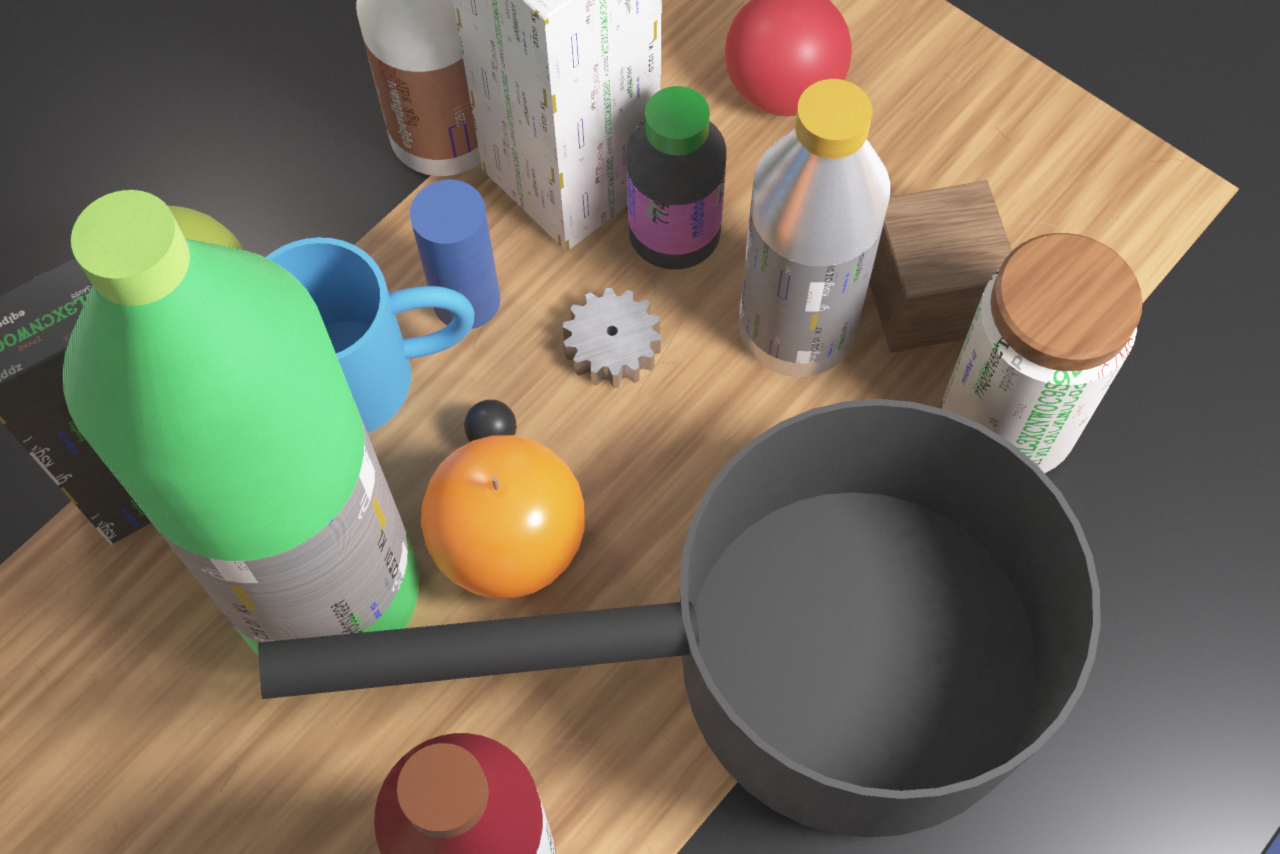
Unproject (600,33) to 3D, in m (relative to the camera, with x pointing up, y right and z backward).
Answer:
(0.172, -0.017, -0.683)

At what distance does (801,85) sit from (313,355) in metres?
0.372

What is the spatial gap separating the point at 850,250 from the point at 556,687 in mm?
237

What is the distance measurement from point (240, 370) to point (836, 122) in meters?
0.266

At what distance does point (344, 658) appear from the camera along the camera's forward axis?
0.598 m

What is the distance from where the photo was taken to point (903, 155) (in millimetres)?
836

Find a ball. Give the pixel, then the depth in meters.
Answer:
[489, 420], 0.744 meters

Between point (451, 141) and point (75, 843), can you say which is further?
point (451, 141)

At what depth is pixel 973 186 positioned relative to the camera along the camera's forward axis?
29.94 inches

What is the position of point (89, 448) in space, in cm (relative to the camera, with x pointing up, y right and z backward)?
(-0.9, -23.5, -66.9)

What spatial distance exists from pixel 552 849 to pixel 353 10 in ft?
1.600

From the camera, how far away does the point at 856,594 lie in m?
0.728

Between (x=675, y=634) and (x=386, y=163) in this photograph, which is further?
(x=386, y=163)

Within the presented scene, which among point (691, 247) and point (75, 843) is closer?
point (75, 843)

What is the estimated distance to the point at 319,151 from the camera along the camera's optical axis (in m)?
0.842

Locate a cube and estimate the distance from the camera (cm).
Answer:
[936,263], 74.2 cm

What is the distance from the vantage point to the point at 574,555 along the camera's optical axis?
71.0cm

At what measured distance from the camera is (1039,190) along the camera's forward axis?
32.52 inches

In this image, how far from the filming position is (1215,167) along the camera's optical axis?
833mm
